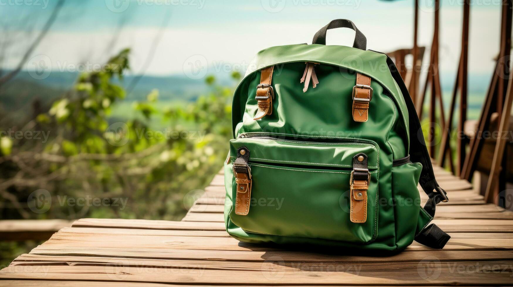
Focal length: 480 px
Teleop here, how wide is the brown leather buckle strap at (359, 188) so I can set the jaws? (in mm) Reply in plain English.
From the image, the width of the brown leather buckle strap at (359, 188) is estimated at 31 millimeters.

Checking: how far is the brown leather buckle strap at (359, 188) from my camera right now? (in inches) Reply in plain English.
Seen from the camera, the brown leather buckle strap at (359, 188) lies at a depth of 31.5 inches.

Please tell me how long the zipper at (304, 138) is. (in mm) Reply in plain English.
Lengthwise, the zipper at (304, 138) comes in at around 249 millimeters.

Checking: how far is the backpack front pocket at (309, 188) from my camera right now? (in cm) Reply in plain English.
The backpack front pocket at (309, 188) lies at roughly 82.3 centimeters from the camera.

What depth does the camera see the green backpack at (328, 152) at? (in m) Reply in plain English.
From the viewpoint of this photo, the green backpack at (328, 152) is 0.822 meters away.

